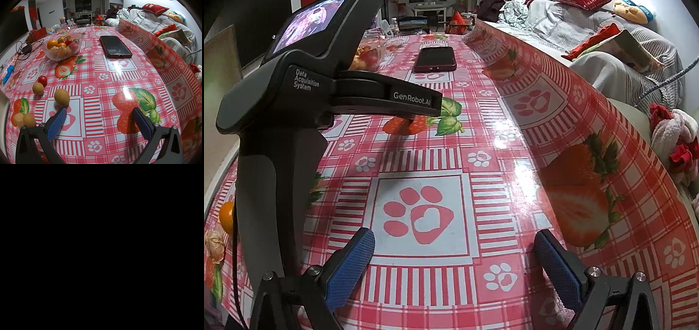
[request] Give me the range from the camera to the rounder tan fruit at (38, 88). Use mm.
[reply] Depth: 110 millimetres.
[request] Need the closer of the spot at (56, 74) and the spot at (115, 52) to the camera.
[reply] The spot at (56, 74) is nearer.
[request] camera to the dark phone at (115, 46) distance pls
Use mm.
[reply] Its depth is about 208 millimetres.
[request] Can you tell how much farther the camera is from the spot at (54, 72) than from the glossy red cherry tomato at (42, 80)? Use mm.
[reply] by 31 millimetres
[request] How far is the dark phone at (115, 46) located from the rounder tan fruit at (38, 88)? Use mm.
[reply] It's about 225 millimetres.
